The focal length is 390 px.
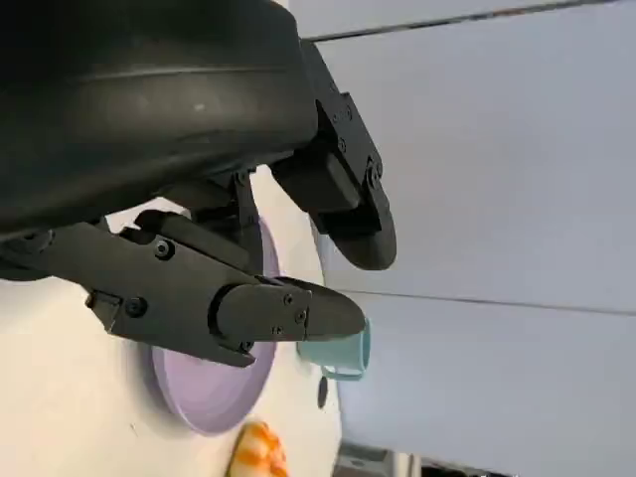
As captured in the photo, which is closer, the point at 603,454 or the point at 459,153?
the point at 459,153

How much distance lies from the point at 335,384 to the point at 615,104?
0.655 metres

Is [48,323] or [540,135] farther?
[540,135]

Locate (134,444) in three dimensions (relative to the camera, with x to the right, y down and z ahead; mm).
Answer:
(-131, 143, 270)

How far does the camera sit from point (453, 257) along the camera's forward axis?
604 millimetres

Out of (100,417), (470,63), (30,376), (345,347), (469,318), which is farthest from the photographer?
(469,318)

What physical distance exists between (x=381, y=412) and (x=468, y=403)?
17.9cm

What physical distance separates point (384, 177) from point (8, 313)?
48.7 centimetres

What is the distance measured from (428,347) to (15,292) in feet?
2.041

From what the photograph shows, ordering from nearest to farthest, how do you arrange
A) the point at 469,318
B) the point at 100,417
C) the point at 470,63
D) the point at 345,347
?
the point at 100,417
the point at 470,63
the point at 345,347
the point at 469,318

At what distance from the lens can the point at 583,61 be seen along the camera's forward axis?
0.447 meters

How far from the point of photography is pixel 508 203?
0.542 meters

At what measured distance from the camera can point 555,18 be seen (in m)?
0.439

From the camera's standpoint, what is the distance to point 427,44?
49.5cm

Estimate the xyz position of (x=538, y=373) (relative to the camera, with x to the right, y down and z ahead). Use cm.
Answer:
(35.0, 21.8, 63.3)

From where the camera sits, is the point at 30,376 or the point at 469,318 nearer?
the point at 30,376

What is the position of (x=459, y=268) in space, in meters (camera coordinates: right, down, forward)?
(0.211, 0.045, 0.607)

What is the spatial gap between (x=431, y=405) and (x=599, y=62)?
2.001ft

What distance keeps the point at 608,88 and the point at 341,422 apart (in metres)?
0.760

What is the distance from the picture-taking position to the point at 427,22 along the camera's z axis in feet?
1.594

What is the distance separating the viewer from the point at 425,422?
76.3 centimetres

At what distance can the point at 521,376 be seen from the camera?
647 millimetres

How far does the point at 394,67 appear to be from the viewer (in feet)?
1.706
